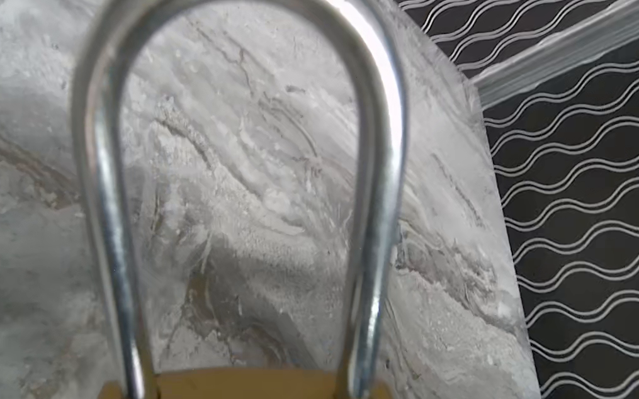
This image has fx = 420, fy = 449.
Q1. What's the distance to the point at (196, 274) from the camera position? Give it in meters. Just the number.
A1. 0.206

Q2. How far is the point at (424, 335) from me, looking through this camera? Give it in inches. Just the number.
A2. 14.4

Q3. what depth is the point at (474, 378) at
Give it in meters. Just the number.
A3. 0.412

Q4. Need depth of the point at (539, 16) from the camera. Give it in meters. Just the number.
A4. 0.644

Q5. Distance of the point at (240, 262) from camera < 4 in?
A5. No.

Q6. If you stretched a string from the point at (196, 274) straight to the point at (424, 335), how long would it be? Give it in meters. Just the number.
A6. 0.227

